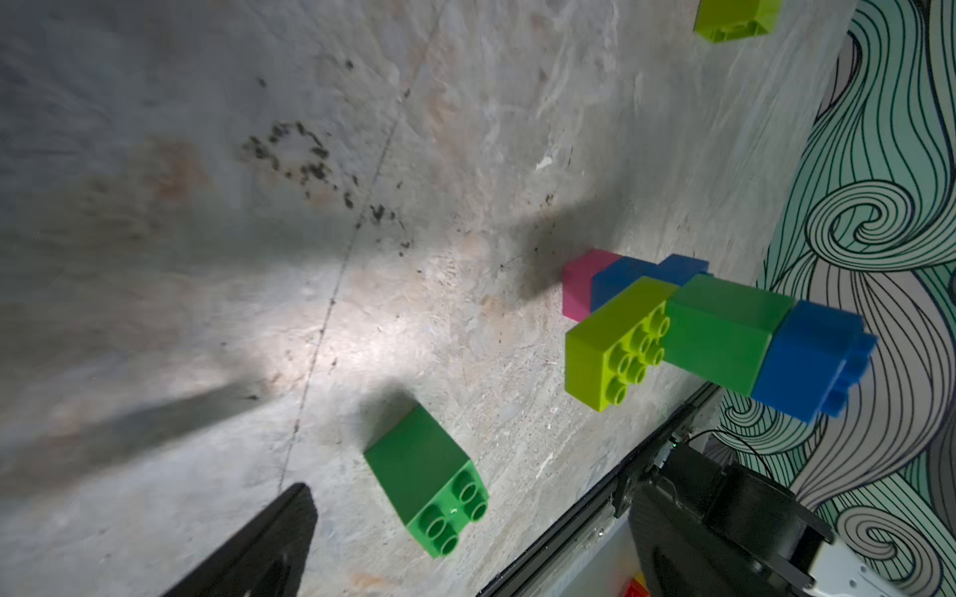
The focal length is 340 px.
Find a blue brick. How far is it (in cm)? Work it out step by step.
Position in the image: (821, 347)
Edges: (792, 416), (838, 310)
Size in pixels = √((838 - 792)² + (416 - 310)²) = 116 px
Real size ≈ 4.2 cm
Depth = focal length × real size / size in pixels = 340 × 4.2 / 116 = 12.3 cm
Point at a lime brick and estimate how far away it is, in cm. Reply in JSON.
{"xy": [612, 345], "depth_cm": 13.1}
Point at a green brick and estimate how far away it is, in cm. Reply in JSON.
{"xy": [426, 473], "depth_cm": 13.2}
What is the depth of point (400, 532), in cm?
17.7
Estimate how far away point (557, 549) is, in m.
0.33
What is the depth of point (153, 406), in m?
0.09
